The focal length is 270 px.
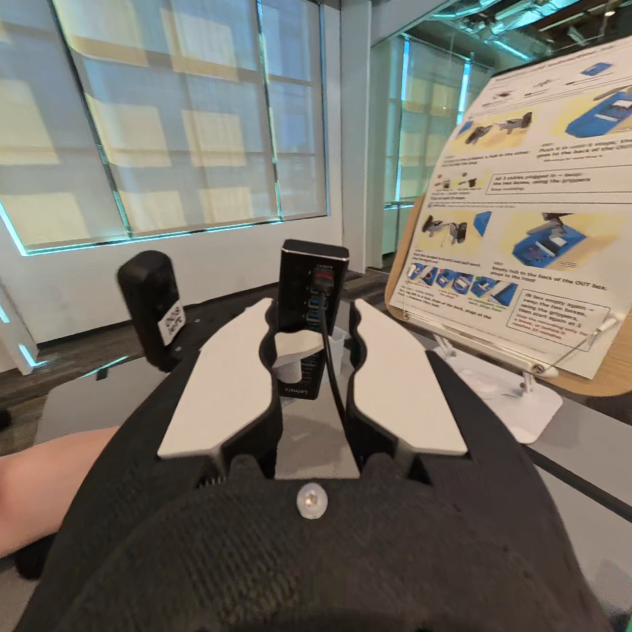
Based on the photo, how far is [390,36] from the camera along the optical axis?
2.632 metres

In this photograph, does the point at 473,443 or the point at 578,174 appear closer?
the point at 473,443

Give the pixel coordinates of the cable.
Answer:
(329,362)

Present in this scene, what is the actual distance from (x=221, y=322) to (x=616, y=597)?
44.5cm

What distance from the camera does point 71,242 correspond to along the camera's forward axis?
2.156m

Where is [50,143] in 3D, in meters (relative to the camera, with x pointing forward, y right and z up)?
(1.932, -1.937, 1.256)

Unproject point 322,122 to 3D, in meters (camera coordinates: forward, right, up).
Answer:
(3.121, 0.072, 2.276)

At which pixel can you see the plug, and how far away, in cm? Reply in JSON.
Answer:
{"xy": [323, 277], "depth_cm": 19.8}

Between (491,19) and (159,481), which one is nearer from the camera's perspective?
(159,481)

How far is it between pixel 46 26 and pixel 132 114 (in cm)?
57.5

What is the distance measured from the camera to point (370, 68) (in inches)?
116.11

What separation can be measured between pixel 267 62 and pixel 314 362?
3.472 meters

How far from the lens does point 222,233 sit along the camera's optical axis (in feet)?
9.118

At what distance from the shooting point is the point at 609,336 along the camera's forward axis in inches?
11.26

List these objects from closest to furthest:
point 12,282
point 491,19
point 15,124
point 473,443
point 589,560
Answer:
point 473,443
point 589,560
point 15,124
point 12,282
point 491,19

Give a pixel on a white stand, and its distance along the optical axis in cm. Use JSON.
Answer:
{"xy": [527, 413], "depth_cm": 42.9}

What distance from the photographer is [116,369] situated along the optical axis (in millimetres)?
612

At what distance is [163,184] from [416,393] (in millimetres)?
2972

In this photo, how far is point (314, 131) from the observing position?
309.7 centimetres

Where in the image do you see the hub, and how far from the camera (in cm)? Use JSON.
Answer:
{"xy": [297, 290], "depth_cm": 20.6}

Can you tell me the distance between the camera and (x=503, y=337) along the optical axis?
35.9cm
